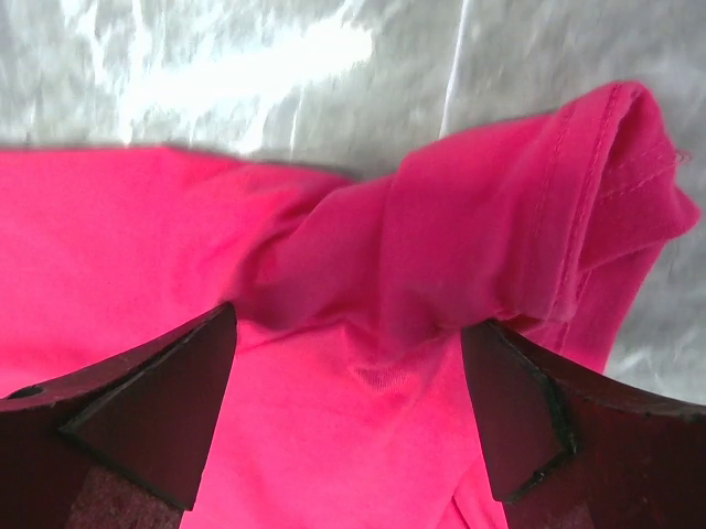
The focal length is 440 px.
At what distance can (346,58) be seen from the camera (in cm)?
12.4

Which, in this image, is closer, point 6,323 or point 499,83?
point 499,83

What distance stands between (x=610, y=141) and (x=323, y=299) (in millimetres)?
92

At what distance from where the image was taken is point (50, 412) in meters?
0.06

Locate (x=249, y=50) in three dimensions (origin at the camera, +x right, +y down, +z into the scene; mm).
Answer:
(-33, -63, 128)

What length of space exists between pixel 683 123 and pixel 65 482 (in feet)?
0.51

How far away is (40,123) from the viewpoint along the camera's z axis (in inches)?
6.08

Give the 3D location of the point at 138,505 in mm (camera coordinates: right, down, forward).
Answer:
(-45, 49, 86)

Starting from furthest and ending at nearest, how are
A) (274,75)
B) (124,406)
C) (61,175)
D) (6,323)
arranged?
(6,323) → (61,175) → (274,75) → (124,406)

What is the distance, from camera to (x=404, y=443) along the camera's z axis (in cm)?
16.9

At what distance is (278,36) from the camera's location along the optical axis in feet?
0.41

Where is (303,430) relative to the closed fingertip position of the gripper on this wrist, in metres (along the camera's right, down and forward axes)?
(-0.018, 0.050, 0.026)

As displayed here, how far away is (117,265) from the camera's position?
15.9 centimetres

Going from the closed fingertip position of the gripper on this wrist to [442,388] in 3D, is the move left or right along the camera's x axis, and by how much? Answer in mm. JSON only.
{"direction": "right", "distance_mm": 35}

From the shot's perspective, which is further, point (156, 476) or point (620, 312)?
point (620, 312)

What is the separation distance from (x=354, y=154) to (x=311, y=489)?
14.6 cm

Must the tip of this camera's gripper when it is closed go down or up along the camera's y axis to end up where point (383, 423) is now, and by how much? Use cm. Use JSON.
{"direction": "down", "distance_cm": 4.3}

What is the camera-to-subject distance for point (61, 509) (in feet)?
0.22

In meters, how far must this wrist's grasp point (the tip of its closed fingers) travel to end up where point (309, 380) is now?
0.03

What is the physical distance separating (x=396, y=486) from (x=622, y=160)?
148 mm

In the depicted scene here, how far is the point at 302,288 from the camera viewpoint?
0.459 feet

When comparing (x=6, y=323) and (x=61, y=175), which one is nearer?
(x=61, y=175)

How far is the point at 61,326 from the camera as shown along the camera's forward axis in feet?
0.57

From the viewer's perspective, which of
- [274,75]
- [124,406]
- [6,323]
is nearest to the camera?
[124,406]

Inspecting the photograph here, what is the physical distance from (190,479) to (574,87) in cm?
14.4

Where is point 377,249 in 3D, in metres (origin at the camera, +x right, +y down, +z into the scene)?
(0.005, -0.004, 0.130)

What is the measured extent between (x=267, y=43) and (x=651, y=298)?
0.14 m
